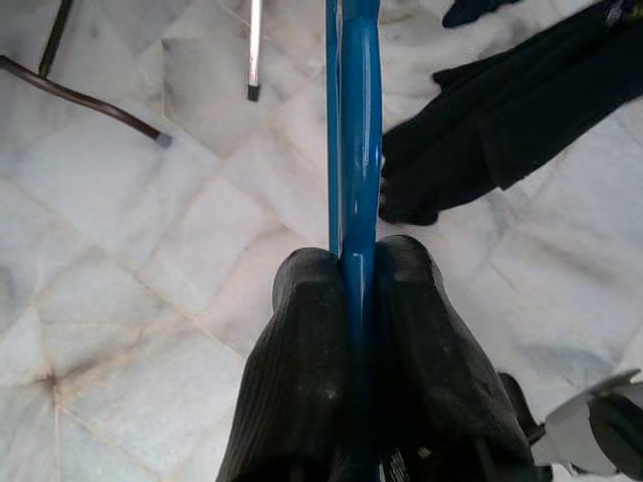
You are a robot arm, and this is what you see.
Now determine: pixel [509, 203] or pixel [343, 103], which is farther from the camera?
(A) pixel [343, 103]
(B) pixel [509, 203]
Answer: (B) pixel [509, 203]
From the camera, how far is pixel [254, 78]?
(A) 21.9 centimetres
(B) 43.1 centimetres
(C) 167.8 centimetres
(D) 85.1 centimetres
Answer: (D) 85.1 centimetres
Distance of pixel [84, 116] from the lens?
(A) 169.9 centimetres
(B) 82.7 centimetres
Answer: (B) 82.7 centimetres
How far would I have to move to get from pixel [149, 396] to pixel [509, 203] in a straight line?
(A) 80.9 centimetres
(B) 181.3 centimetres
(C) 121.1 centimetres
(D) 54.1 centimetres
Answer: (A) 80.9 centimetres
Depth of pixel [133, 200] from the viewer?
(A) 112.5 centimetres
(B) 79.0 centimetres
Answer: (B) 79.0 centimetres
